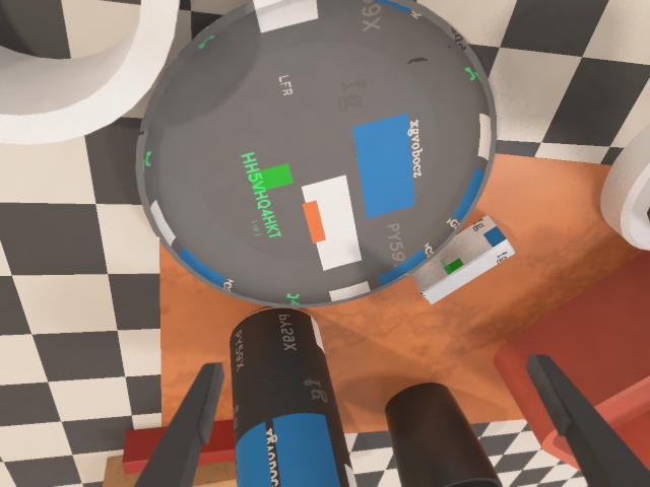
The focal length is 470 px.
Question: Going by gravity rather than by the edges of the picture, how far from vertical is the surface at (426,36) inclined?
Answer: 58°

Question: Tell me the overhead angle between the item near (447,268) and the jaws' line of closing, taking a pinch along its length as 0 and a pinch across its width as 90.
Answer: 34°

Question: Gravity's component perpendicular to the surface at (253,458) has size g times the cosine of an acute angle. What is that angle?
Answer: 90°

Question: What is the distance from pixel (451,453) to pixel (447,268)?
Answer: 5.3 inches

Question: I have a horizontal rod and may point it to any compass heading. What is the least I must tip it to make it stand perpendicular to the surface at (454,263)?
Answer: 0°

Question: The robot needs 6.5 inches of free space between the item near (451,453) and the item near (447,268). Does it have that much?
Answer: no

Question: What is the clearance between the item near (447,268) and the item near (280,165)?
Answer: 0.4 inches

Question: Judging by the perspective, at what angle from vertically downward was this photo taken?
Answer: 41°

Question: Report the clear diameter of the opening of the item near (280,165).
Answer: 5.8 inches

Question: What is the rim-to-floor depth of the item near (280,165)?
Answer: 0.5 inches

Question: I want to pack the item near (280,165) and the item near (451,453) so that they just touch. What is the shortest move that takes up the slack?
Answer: 5.1 inches

